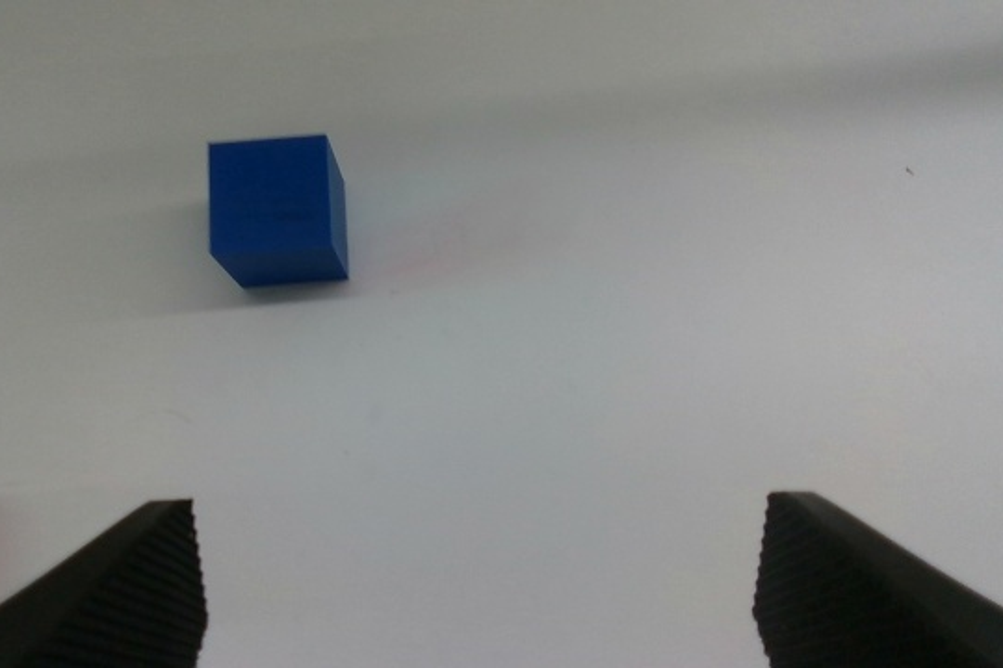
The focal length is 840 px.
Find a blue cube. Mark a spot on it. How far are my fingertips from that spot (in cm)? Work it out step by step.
Where the fingertips would meet: at (490, 564), depth ≈ 11.9 cm
Blue cube: at (275, 182), depth ≈ 35.2 cm
Ahead = object depth − fingertip depth = 35.2 − 11.9 = 23.3 cm
Right of the fingertips ≈ -7.5 cm
Down from the fingertips ≈ -9.7 cm
Total distance = √(ahead² + right² + down²) = √(23.3² + (-7.5)² + (-9.7)²) = 26.3 cm
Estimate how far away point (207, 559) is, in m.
0.36
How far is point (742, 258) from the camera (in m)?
0.40
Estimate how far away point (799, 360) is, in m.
0.38
